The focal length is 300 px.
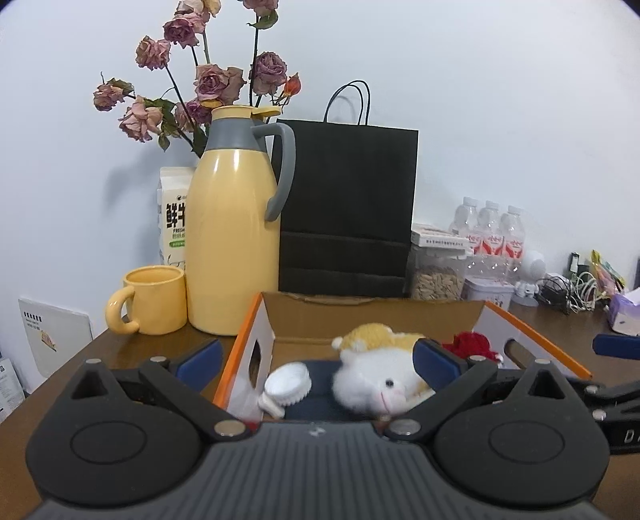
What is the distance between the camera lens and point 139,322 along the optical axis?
359 millimetres

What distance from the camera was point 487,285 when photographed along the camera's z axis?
0.513 m

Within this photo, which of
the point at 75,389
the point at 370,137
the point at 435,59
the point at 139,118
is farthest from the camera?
the point at 435,59

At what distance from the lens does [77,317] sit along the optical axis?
2.208 feet

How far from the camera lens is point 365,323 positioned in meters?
0.390

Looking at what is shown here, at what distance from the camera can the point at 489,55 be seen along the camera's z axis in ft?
1.689

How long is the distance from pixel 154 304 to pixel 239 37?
595 millimetres

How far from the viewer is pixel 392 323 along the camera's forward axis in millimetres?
393

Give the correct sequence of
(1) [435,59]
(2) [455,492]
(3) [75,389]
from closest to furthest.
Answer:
(2) [455,492] < (3) [75,389] < (1) [435,59]

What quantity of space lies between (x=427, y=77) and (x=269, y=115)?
42.3cm

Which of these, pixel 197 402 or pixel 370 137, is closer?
pixel 197 402

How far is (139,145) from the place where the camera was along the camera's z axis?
22.66 inches

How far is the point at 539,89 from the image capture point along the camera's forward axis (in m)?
0.528

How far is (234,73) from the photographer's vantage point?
375 mm

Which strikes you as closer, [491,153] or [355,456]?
[355,456]

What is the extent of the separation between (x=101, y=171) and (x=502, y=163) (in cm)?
99.2

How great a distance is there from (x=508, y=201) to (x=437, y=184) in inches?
7.96

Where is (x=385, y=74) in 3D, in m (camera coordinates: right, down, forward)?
(0.147, -0.422, 0.543)

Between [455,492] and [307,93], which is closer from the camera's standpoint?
[455,492]

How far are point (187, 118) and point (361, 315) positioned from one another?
0.444m

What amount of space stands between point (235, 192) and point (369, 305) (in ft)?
0.736

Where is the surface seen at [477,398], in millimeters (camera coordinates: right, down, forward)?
(48, 39, 74)

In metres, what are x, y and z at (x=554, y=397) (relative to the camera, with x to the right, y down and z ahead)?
(0.075, 0.041, 0.066)
